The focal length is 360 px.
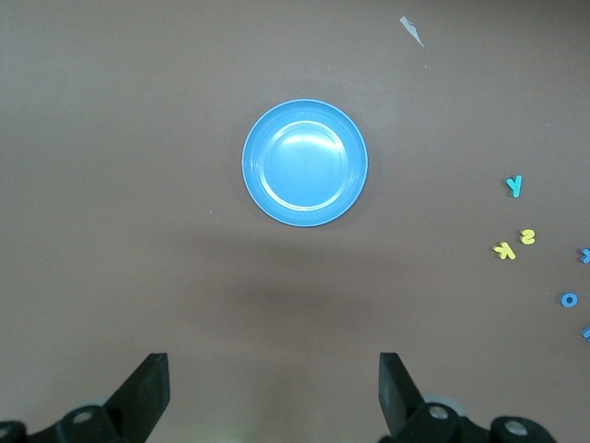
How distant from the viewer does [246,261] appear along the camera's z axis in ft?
2.007

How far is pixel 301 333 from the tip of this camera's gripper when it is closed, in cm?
48.1

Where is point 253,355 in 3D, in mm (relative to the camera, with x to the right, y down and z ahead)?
(-79, 233, 639)

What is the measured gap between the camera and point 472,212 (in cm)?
58.3

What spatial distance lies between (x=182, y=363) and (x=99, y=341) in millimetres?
160

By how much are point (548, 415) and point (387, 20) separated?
0.729 m

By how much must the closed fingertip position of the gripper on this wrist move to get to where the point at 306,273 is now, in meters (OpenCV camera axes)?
(0.025, 0.020, 0.446)

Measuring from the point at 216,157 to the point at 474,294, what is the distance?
0.492 meters

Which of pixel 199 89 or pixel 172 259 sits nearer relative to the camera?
pixel 199 89

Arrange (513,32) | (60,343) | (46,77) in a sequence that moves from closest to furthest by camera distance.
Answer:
(513,32), (46,77), (60,343)

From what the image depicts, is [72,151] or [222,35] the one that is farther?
[72,151]

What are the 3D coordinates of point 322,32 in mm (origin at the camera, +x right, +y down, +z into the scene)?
(37, -296, 545)

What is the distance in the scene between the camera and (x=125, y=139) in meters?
0.587

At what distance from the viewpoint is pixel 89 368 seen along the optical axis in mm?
661

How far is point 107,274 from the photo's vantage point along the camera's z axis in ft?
2.060

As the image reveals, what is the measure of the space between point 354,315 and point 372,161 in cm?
26.2

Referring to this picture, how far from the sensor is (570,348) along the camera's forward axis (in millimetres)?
615

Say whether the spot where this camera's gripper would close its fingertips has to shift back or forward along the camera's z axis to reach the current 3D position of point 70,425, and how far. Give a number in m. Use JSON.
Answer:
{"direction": "back", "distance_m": 0.064}

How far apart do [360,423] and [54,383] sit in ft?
1.904

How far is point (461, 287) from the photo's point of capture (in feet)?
1.983

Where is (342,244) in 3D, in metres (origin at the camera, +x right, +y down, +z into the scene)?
(0.075, 0.031, 0.600)

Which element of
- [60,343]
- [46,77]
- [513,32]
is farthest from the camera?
[60,343]

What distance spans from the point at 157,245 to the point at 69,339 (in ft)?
0.827

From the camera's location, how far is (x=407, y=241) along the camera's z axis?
0.595 meters

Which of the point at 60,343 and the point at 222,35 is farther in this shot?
the point at 60,343

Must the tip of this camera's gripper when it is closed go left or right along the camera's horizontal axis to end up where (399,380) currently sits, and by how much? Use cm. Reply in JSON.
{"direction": "right", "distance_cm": 4.6}

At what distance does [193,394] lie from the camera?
0.659m
